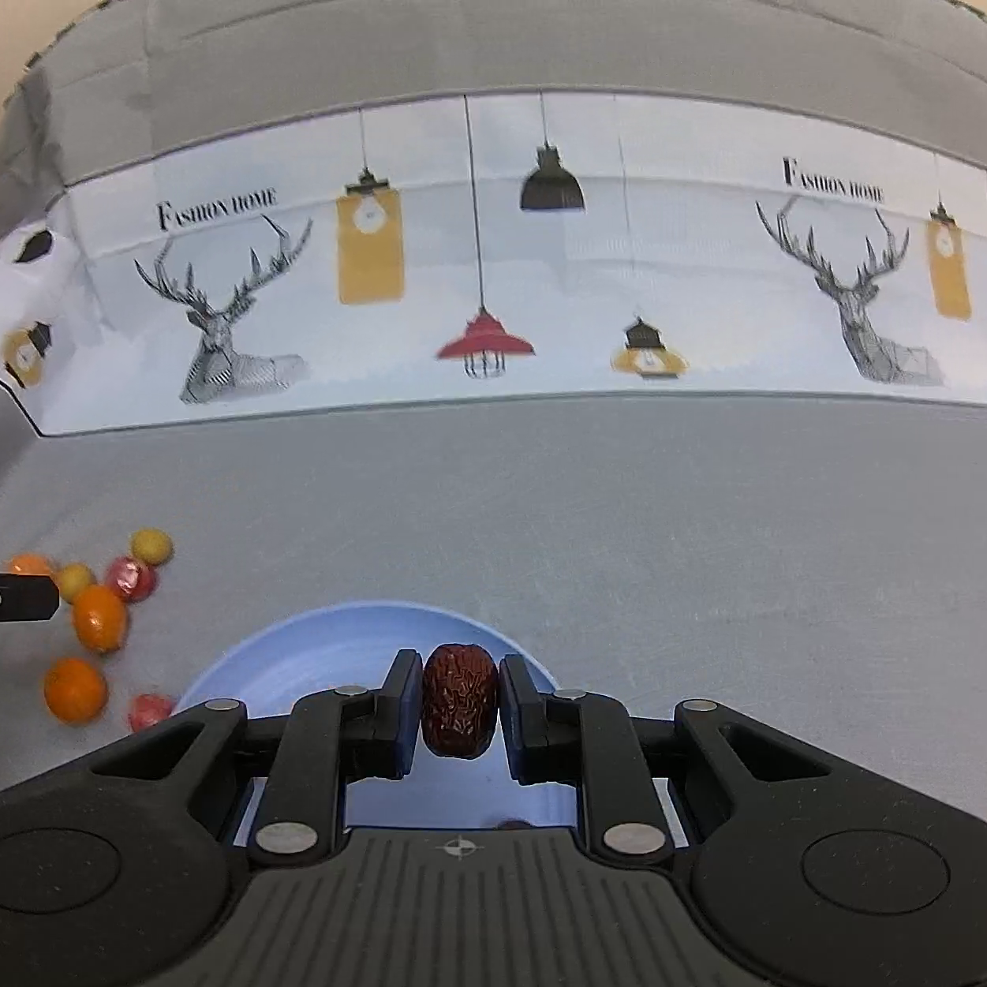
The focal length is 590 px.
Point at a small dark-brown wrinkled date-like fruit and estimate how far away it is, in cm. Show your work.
Pixel: (460, 674)
Edge pixels: (457, 756), (462, 645)
Apparent size = √((462 - 457)² + (756 - 645)²) = 111 px
Real size ≈ 2.7 cm
Distance = focal length · real size / apparent size = 590 · 2.7 / 111 = 14.4 cm
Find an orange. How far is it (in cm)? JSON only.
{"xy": [74, 689], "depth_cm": 26.3}
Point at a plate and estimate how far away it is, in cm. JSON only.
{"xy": [333, 646], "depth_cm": 28.8}
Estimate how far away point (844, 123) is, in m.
0.396
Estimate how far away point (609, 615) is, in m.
0.301
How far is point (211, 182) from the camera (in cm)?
47.0
